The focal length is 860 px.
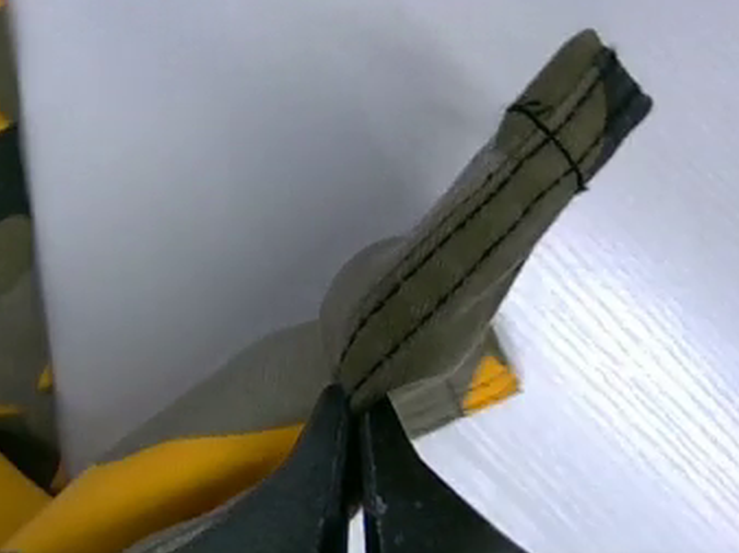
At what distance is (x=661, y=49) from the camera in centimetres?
27.1

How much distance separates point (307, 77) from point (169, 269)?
79 millimetres

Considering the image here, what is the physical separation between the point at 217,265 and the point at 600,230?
12.6 centimetres

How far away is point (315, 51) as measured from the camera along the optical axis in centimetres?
27.8

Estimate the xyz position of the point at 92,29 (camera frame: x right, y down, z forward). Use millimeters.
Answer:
(-91, -82, 282)

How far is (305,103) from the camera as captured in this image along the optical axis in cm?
28.0

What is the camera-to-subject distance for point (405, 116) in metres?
0.278

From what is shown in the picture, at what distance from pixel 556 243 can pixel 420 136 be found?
0.056 metres

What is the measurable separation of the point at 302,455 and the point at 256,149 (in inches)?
7.28

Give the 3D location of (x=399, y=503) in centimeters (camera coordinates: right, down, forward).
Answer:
(0.3, 2.5, 9.4)

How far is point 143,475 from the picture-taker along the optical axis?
6.65 inches

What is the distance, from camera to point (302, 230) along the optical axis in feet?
0.929

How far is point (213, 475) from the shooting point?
0.166 m

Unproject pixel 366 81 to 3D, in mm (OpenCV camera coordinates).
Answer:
(-1, -63, 278)

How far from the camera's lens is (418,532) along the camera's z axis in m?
0.085

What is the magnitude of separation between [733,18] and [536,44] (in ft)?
0.202

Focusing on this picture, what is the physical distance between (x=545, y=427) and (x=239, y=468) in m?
0.145

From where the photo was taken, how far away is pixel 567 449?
28.4cm
